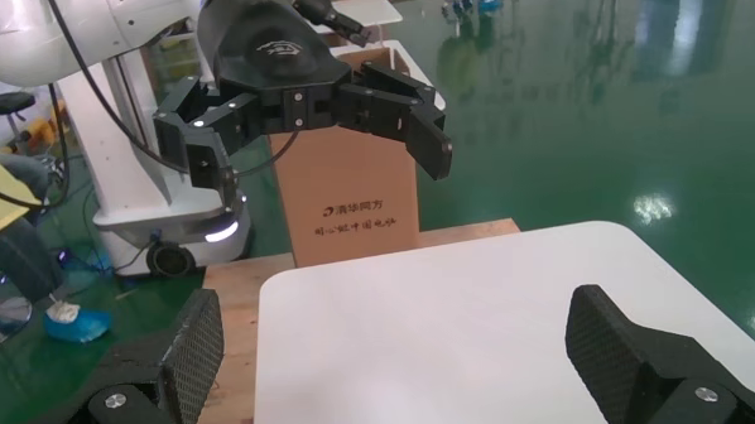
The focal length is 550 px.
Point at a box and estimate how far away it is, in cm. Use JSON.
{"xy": [344, 169], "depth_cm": 142.1}
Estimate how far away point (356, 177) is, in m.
1.440
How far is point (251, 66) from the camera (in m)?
0.537
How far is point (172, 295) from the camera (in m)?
2.196
